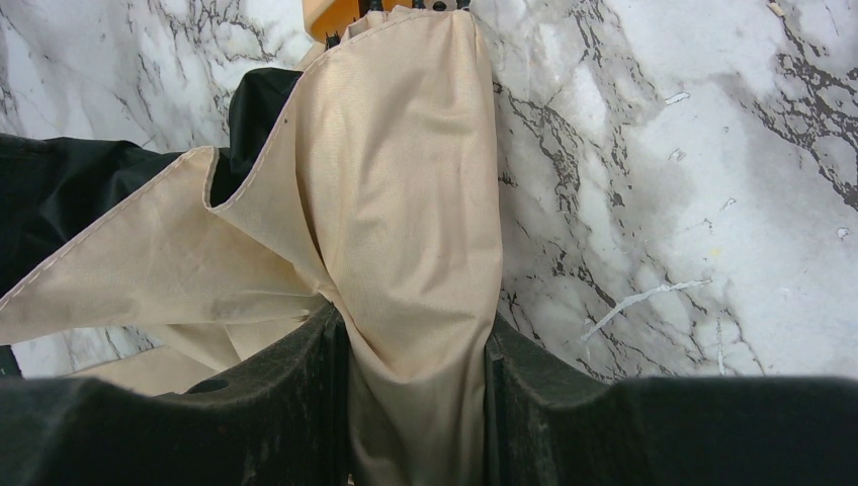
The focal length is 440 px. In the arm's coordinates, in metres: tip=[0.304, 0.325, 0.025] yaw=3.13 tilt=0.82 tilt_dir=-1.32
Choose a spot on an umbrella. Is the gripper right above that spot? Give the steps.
Umbrella: pixel (405, 223)
Going straight down, the gripper lands at: (428, 292)
Offset right in the image ≈ 0.013 m, ignoring height (the point only appears left of the landing spot because of the viewpoint)
Offset up in the image ≈ 0.027 m
Image right, in the arm's axes = (cos(yaw), sin(yaw)) = (cos(3.13), sin(3.13)) = (-1.000, 0.012)
Image up, in the arm's axes = (-sin(yaw), cos(yaw)) = (-0.012, -1.000)
Move = offset right × image right + offset up × image up = 0.013 × (-1.000, 0.012) + 0.027 × (-0.012, -1.000) = (-0.013, -0.027) m
New position = tip + move = (0.304, 0.325) + (-0.013, -0.027) = (0.291, 0.298) m
Length of the move = √((-0.013)² + (-0.027)²) = 0.030 m
Lined up (within 0.02 m)? 0.030 ≥ 0.02, so no
